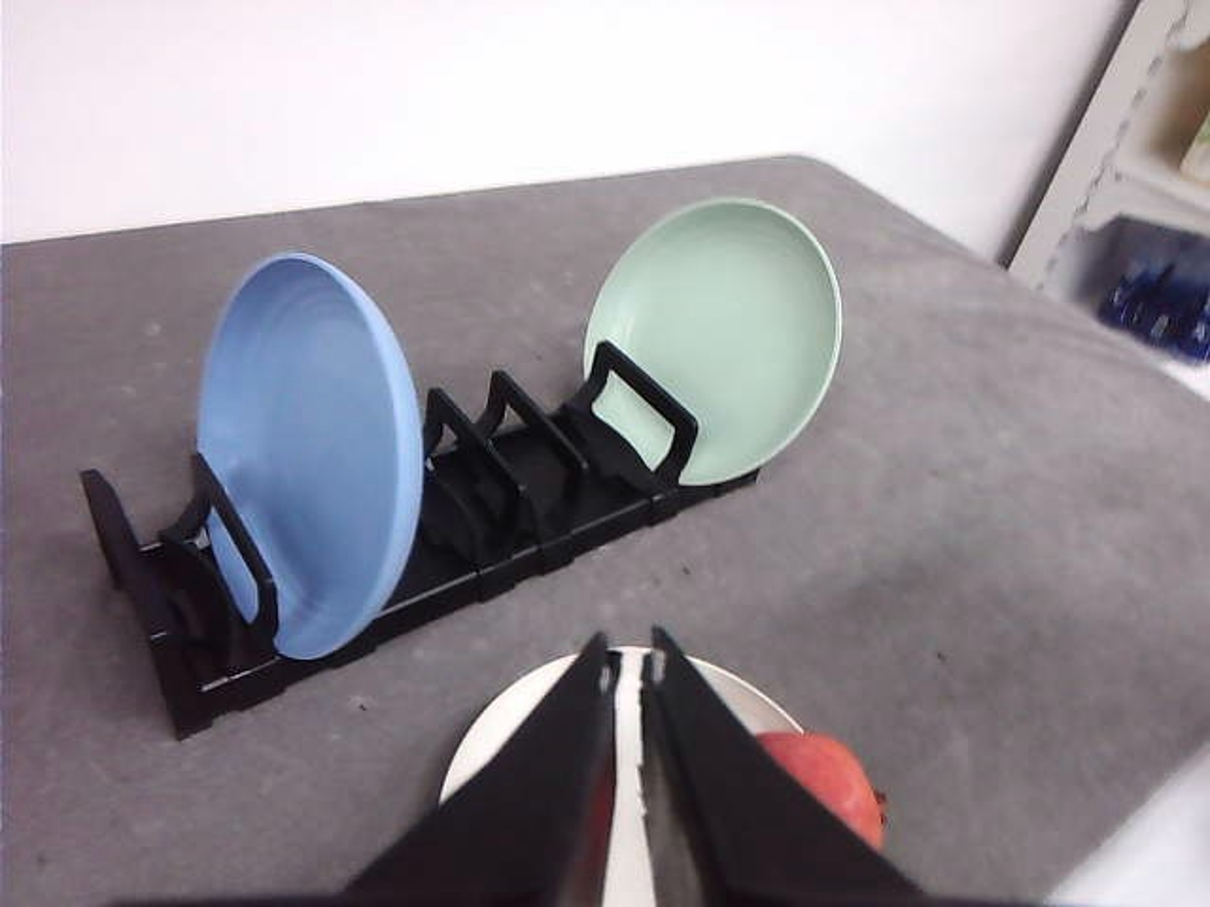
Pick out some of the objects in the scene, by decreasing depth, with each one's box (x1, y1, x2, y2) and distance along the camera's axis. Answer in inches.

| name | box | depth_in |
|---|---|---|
| dark blue object | [1098, 265, 1210, 363] | 64.2 |
| light green plate | [584, 198, 841, 486] | 24.1 |
| black dish rack | [81, 342, 756, 739] | 19.2 |
| blue plate | [199, 253, 424, 659] | 18.2 |
| red pomegranate | [756, 731, 885, 850] | 13.8 |

